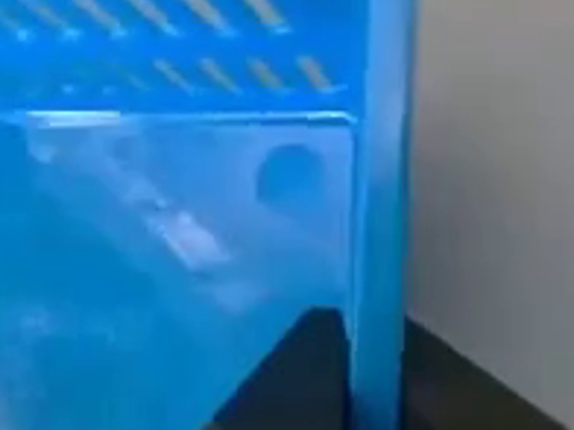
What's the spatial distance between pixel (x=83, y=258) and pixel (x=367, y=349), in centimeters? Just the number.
8.5

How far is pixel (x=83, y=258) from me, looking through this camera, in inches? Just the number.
6.2

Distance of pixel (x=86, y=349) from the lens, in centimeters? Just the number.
15.8

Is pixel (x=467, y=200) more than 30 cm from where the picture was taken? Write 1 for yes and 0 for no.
0

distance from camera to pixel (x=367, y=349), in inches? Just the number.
3.3

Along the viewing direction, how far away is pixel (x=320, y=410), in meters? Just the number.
0.078

